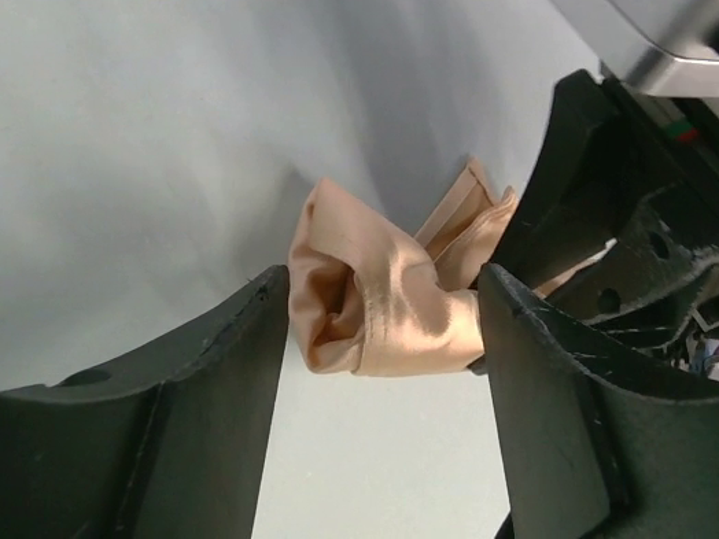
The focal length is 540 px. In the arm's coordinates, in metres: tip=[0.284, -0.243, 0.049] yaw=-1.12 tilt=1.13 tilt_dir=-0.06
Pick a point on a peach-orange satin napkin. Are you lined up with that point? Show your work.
Peach-orange satin napkin: pixel (382, 305)
Going straight down, the gripper lands at: (360, 276)
Gap right in the image ~ 0.007 m
Gap up in the image ~ -0.009 m
Image right, in the arm's axes = (cos(yaw), sin(yaw)) = (cos(-1.12), sin(-1.12)) = (0.436, -0.900)
Image up, in the arm's axes = (-sin(yaw), cos(yaw)) = (0.900, 0.436)
Move = gap right * image right + gap up * image up = 0.007 * (0.436, -0.900) + (-0.009) * (0.900, 0.436) = (-0.005, -0.010) m
Target = tip + move = (0.284, -0.243) + (-0.005, -0.010) = (0.279, -0.253) m
Distance to move = sqrt((-0.005)**2 + (-0.010)**2) = 0.011 m
Lined up (within 0.02 m)? 0.011 < 0.02, so yes
